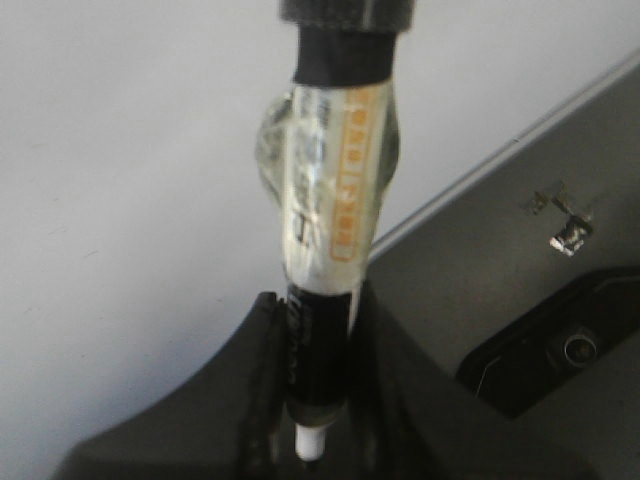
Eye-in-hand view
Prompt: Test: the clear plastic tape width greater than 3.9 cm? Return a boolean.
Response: false

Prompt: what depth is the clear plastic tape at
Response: The camera is 8.3 cm from the clear plastic tape.

